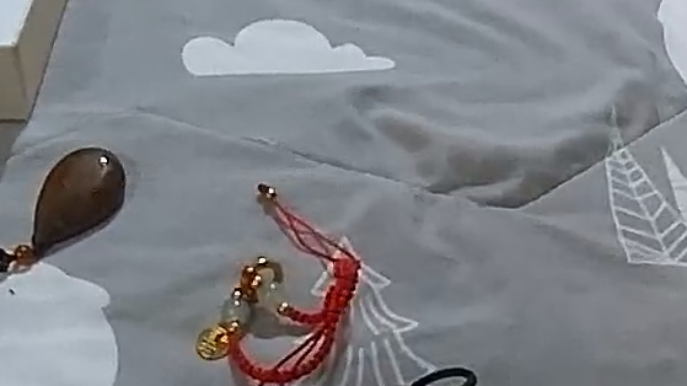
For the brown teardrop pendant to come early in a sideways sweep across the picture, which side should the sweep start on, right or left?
Left.
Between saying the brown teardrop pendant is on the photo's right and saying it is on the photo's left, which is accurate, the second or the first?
The second.
